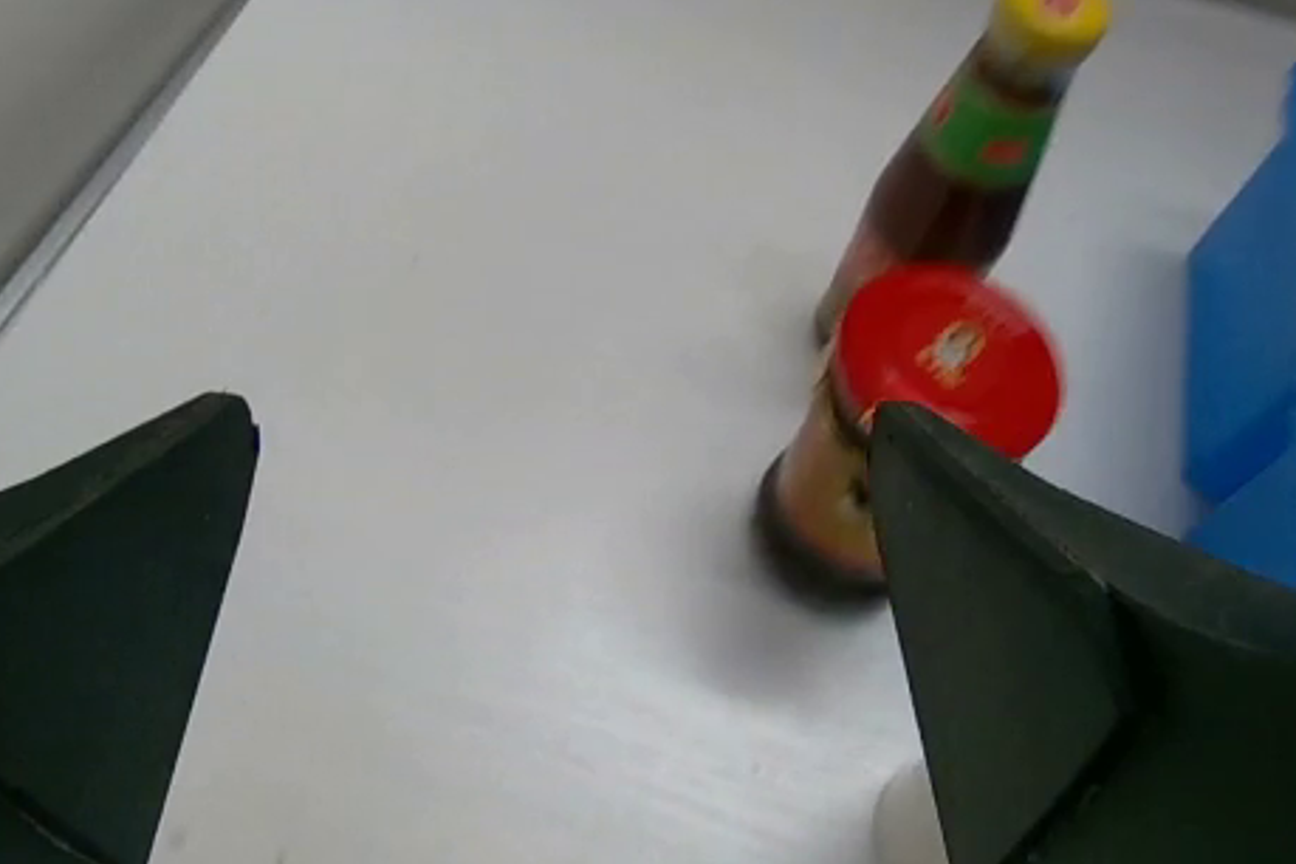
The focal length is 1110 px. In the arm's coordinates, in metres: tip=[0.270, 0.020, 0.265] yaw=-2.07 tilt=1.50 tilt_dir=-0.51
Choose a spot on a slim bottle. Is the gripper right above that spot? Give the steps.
Slim bottle: pixel (969, 148)
Spot straight below the gripper: (489, 803)
Error right in the picture ~ 0.139 m
Error up in the picture ~ 0.171 m
Picture right, in the arm's axes = (cos(yaw), sin(yaw)) = (cos(-2.07), sin(-2.07)) = (-0.479, -0.878)
Picture up, in the arm's axes = (-sin(yaw), cos(yaw)) = (0.878, -0.479)
Move = error right * picture right + error up * picture up = 0.139 * (-0.479, -0.878) + 0.171 * (0.878, -0.479) = (0.084, -0.204) m
Target = tip + move = (0.270, 0.020) + (0.084, -0.204) = (0.354, -0.184) m
Distance to move = sqrt(0.084**2 + (-0.204)**2) = 0.221 m
Lined up (within 0.02 m)? 0.221 >= 0.02, so no
